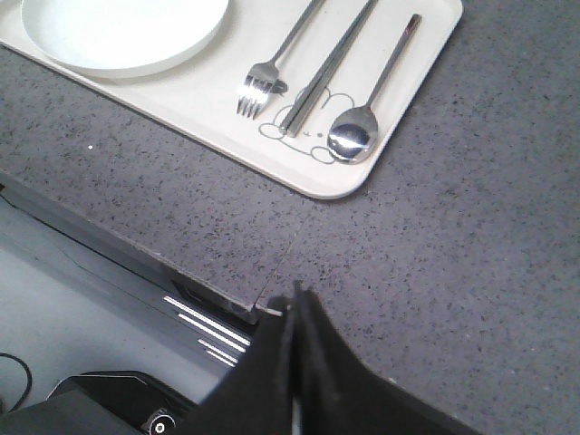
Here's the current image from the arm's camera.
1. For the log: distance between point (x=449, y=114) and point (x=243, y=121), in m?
About 0.170 m.
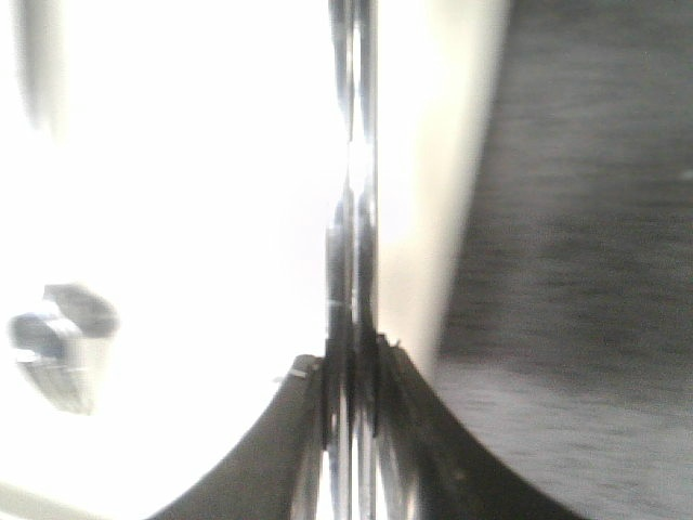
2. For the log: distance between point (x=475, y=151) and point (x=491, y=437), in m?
About 0.089 m.
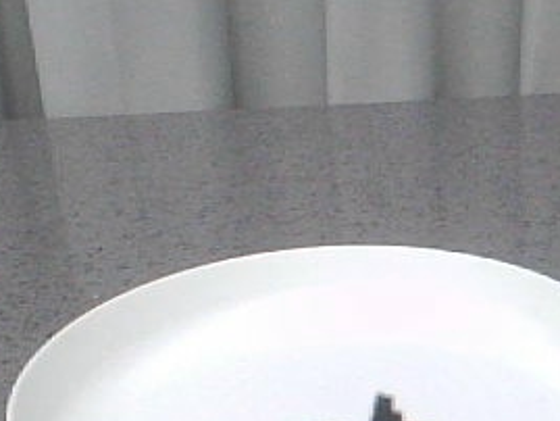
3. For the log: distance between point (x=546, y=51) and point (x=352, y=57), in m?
About 0.135 m.
